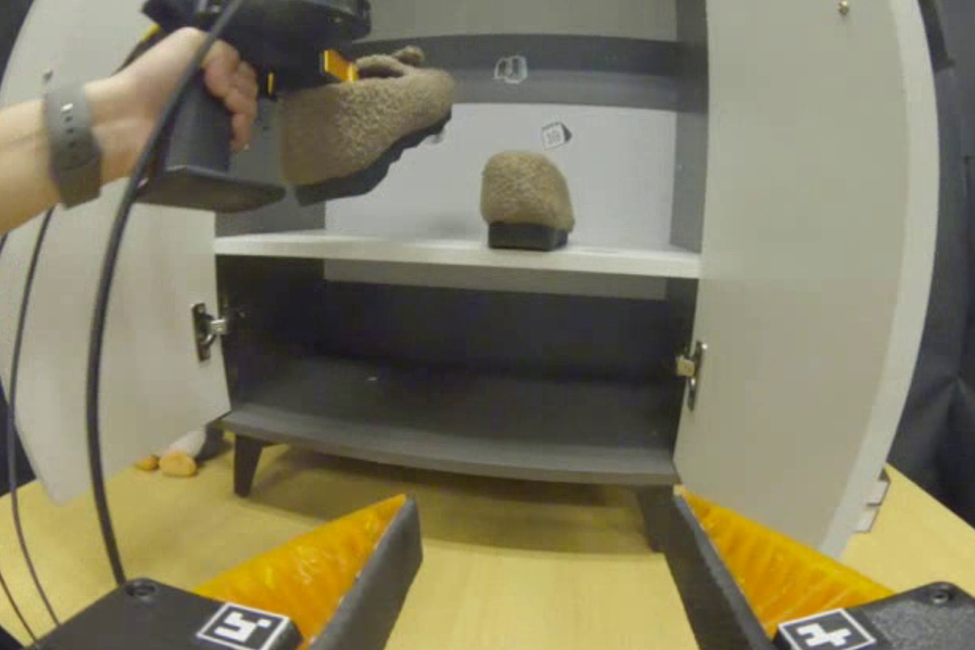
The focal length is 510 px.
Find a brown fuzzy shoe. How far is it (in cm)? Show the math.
Position in the image: (523, 191)
Opposite edges: (481, 200), (569, 200)
Size in the image = 569 − 481 = 88 px
Physical size ≈ 7.1 cm
Depth = focal length × physical size ÷ size in the image = 510 × 7.1 ÷ 88 = 41.1 cm
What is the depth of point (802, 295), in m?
0.20
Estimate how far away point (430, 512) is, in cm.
48.5
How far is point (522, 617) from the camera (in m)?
0.34
